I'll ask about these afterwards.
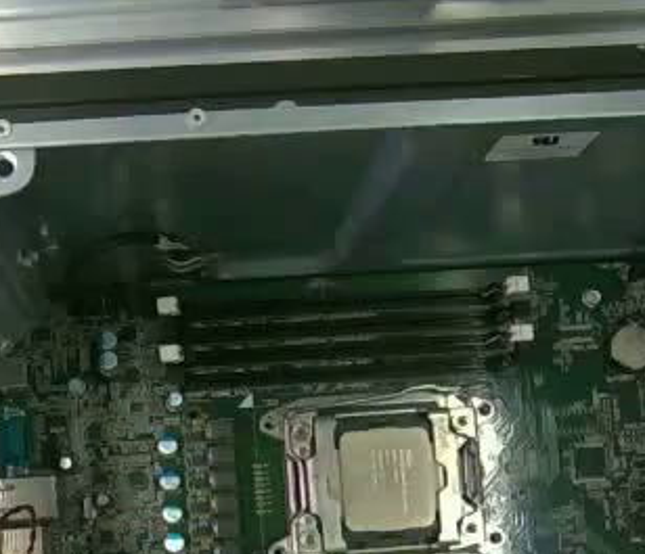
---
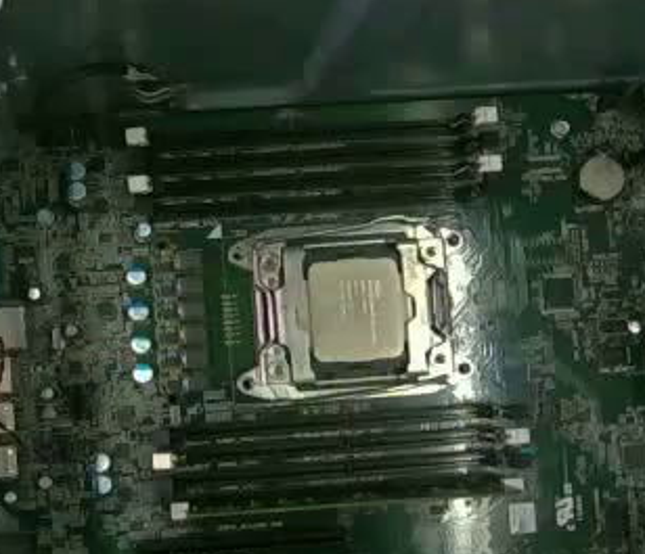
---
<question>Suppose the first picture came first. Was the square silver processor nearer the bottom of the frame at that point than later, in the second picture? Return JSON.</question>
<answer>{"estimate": "yes"}</answer>
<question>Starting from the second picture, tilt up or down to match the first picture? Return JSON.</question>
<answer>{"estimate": "up"}</answer>
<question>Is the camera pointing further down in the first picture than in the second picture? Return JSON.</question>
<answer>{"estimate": "no"}</answer>
